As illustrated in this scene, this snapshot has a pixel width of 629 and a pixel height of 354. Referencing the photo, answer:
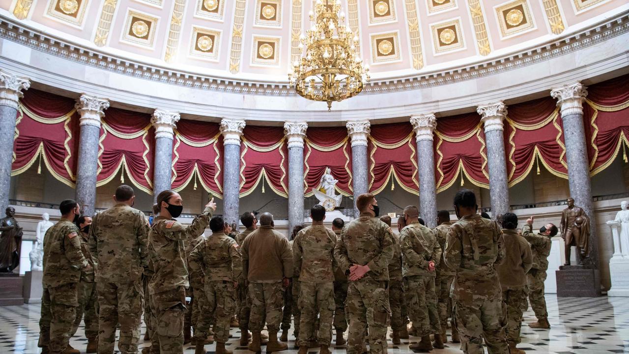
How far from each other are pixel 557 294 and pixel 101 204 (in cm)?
1659

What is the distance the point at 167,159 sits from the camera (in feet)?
54.9

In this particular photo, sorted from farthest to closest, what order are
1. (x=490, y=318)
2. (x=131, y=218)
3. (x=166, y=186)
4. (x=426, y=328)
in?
(x=166, y=186) → (x=426, y=328) → (x=131, y=218) → (x=490, y=318)

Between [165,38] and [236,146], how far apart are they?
4875 mm

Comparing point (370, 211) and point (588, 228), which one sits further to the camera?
point (588, 228)

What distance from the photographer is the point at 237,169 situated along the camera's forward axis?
17594 millimetres

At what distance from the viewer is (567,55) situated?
15.2 m

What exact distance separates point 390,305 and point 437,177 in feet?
40.1

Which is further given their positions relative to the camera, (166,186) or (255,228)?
(166,186)

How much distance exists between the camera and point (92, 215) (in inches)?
567

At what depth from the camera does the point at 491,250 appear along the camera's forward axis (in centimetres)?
411

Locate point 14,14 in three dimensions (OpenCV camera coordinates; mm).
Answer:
(-9253, -5024, 14195)

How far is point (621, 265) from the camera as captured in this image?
1245cm

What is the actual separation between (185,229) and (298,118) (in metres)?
14.2

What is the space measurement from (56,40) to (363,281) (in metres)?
14.2

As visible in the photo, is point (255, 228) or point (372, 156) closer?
point (255, 228)

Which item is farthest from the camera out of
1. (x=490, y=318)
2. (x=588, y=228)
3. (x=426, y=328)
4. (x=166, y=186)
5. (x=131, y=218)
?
(x=166, y=186)

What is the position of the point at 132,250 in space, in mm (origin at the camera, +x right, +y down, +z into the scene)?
(-1879, 765, 4762)

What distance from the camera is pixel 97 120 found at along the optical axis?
51.0ft

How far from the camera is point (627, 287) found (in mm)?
12352

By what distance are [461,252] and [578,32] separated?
45.0 feet

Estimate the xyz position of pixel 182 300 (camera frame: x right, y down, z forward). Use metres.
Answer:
(-1.27, 1.19, 4.43)

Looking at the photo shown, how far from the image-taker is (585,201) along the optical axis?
14188 millimetres
